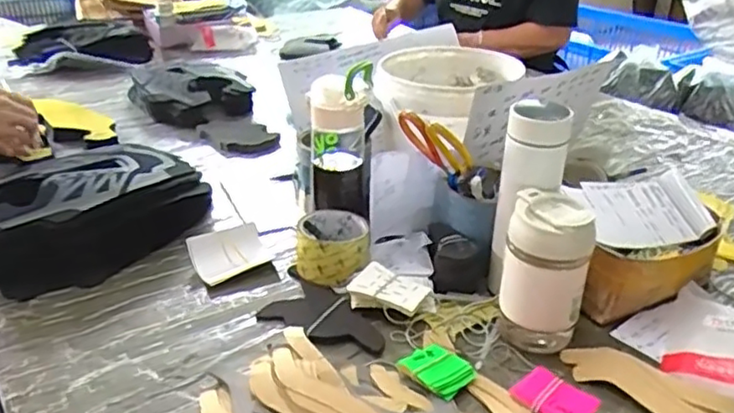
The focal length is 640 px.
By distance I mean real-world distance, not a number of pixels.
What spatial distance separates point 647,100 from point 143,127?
3.991 feet

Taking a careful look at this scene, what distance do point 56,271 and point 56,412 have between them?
26.2 cm

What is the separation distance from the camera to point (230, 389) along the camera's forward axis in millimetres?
600

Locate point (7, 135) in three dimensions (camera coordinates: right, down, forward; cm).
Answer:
(-58.1, -11.5, 103.6)

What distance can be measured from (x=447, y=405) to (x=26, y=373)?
1.352ft

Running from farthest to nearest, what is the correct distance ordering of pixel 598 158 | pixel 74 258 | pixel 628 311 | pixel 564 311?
pixel 598 158
pixel 74 258
pixel 628 311
pixel 564 311

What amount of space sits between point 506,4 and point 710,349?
3.741 feet

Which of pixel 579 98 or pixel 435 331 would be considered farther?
pixel 579 98

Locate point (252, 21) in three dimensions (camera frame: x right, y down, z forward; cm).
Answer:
(-32.0, -51.8, 179.3)

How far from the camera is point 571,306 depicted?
64.1 cm

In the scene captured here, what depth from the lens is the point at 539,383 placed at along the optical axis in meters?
0.596

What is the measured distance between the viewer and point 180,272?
79.3cm

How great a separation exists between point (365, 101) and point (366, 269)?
0.196 meters

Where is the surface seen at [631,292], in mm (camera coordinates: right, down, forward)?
(287, 93, 695)

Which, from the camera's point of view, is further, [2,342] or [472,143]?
[472,143]

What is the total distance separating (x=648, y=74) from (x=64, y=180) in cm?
141.4

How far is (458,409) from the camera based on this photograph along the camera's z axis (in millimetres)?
596

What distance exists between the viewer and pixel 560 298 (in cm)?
64.0

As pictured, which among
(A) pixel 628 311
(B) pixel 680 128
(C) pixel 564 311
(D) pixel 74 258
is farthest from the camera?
(B) pixel 680 128

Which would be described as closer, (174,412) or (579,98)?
(174,412)

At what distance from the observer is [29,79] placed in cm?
153.6

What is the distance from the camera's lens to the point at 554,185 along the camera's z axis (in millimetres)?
684

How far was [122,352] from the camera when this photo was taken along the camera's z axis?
66.0 centimetres
